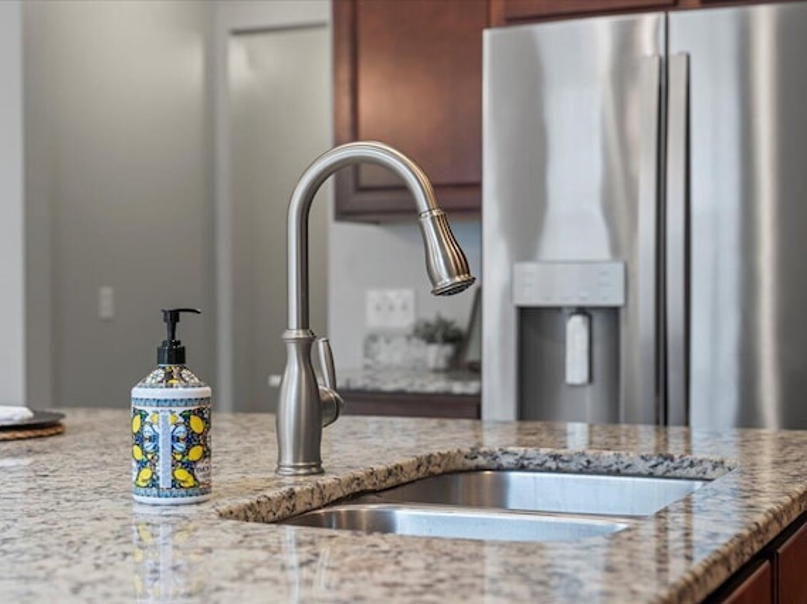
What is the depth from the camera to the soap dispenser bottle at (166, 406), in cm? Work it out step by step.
Opposite edges: (171, 308), (171, 504)
Physical span across the line of sight ≈ 19.8 cm
Span in the image = 504 − 308 = 196 px
Focal length ≈ 1270 px
Depth = focal length × physical span / span in the image = 1270 × 19.8 / 196 = 128.3 cm
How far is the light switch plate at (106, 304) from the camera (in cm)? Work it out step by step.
Opposite edges: (106, 286), (106, 319)
Physical span across the line of sight ≈ 11.9 cm
Span in the image = 319 − 286 = 33 px
Depth = focal length × physical span / span in the image = 1270 × 11.9 / 33 = 458.0 cm
